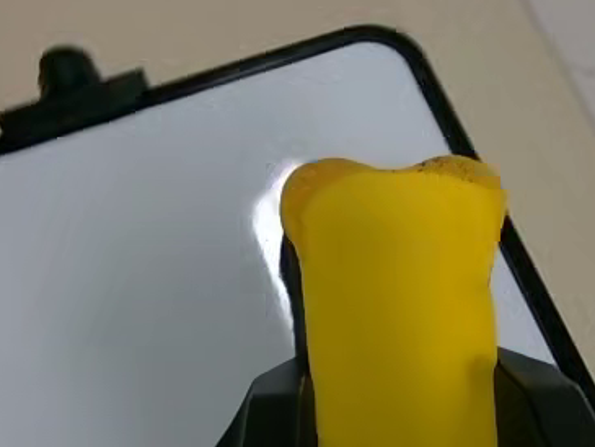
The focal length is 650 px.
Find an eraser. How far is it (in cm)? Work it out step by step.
Location: (401, 400)
Endpoints: (315, 395), (493, 390)
Apparent size = sqrt((493 - 315)^2 + (395 - 390)^2) = 178 px
Actual size: about 2.5 cm
Depth = focal length * actual size / apparent size = 650 * 2.5 / 178 = 9.1 cm
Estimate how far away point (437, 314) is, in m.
0.089
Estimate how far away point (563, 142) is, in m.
0.156
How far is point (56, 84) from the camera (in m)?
0.140
